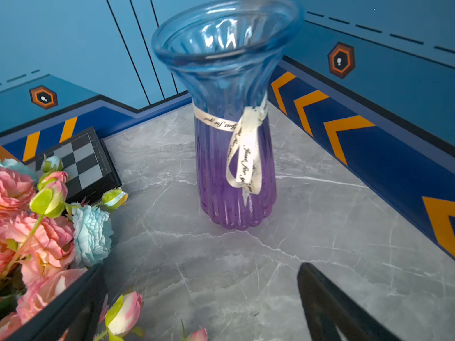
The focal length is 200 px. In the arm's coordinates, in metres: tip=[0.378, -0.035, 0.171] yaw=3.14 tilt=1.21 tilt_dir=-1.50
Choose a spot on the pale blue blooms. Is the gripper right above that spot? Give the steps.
Pale blue blooms: at (91, 230)
Where the gripper would land: (231, 316)
Gap right in the picture ≈ -0.144 m
Gap up in the picture ≈ 0.068 m
Picture right, in the arm's axes = (cos(yaw), sin(yaw)) = (cos(3.14), sin(3.14)) = (-1.000, 0.002)
Picture up, in the arm's axes = (-sin(yaw), cos(yaw)) = (-0.002, -1.000)
Move = gap right · picture right + gap up · picture up = -0.144 · (-1.000, 0.002) + 0.068 · (-0.002, -1.000) = (0.144, -0.068) m
New position = tip + move = (0.378, -0.035) + (0.144, -0.068) = (0.522, -0.103) m
Length of the move = √(0.144² + (-0.068)²) = 0.159 m
Lined up (within 0.02 m)? 0.159 ≥ 0.02, so no
